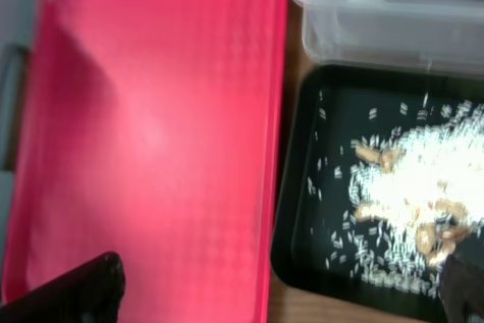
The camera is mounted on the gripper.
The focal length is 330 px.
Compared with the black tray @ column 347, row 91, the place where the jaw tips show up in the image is lower.
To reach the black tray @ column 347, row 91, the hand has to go right.
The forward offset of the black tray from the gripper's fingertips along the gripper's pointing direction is 0.225 meters.
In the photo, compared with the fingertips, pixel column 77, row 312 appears lower.
